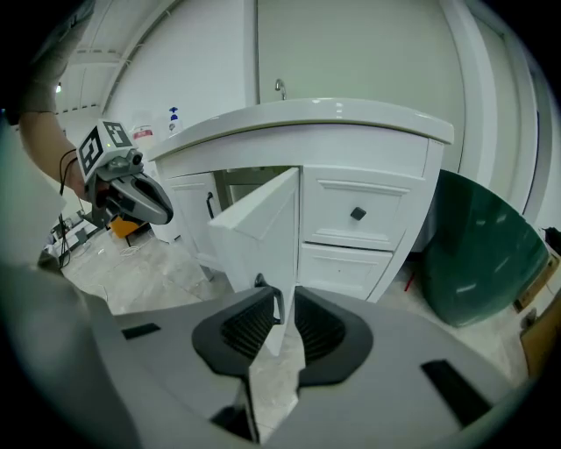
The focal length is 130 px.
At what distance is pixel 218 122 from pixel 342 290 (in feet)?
2.225

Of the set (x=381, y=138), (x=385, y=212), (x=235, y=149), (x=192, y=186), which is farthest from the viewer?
(x=192, y=186)

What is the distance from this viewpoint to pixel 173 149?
0.335 metres

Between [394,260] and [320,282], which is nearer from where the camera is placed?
[394,260]

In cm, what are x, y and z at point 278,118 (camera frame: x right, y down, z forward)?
(-0.8, -22.2, 24.0)

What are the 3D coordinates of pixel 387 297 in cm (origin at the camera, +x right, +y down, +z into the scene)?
(60.5, 43.1, 58.4)

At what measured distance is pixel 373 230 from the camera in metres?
0.309

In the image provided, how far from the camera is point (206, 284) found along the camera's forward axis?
29.61 inches

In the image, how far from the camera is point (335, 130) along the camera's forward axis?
0.236 metres

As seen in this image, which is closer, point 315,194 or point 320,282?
point 315,194

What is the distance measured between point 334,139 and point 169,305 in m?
1.112

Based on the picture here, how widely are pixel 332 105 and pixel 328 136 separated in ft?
0.211

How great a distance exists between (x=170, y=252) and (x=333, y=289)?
4.486 feet

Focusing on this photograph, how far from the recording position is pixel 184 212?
514 mm

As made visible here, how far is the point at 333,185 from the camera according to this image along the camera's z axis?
0.282m

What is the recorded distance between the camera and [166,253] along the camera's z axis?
100.9 centimetres

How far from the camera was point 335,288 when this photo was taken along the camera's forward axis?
463mm

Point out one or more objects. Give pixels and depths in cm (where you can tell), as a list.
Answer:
- white counter (306,124): 24.6 cm
- small dark handle (259,281)
